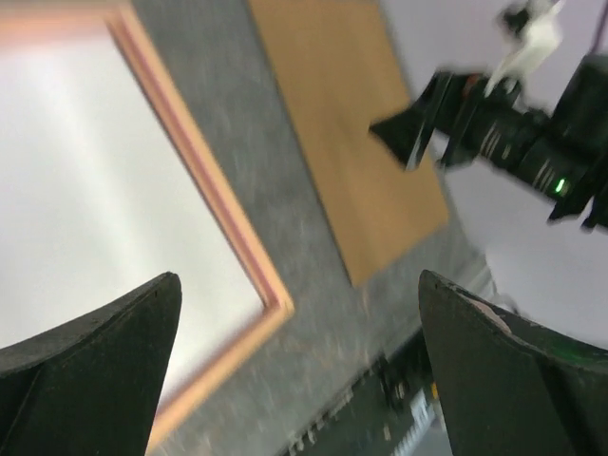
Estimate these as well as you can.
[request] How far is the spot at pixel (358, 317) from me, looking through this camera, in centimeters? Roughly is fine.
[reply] 52 centimeters
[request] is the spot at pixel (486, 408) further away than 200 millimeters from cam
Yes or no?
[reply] no
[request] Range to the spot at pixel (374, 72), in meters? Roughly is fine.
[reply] 0.66 meters
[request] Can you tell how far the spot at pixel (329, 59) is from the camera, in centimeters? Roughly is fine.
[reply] 58 centimeters
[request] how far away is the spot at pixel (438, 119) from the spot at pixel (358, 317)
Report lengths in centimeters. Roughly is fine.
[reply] 26 centimeters
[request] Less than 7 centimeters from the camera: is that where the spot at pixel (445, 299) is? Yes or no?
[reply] no
